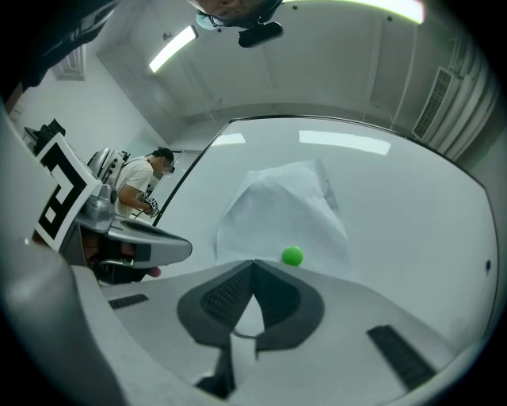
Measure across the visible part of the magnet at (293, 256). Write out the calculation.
Real span: about 3.0 cm
Endpoints: (281, 256), (303, 256)
Apparent span = 303 - 281 = 22 px
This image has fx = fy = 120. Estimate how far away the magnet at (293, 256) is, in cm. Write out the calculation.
Depth = focal length * real span / apparent span = 120 * 3.0 / 22 = 16.4 cm
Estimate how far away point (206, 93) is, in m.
1.874
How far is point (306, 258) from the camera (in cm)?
15.2
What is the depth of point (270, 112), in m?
1.885
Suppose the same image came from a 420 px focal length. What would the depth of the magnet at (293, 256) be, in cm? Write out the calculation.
Depth = focal length * real span / apparent span = 420 * 3.0 / 22 = 57.3 cm
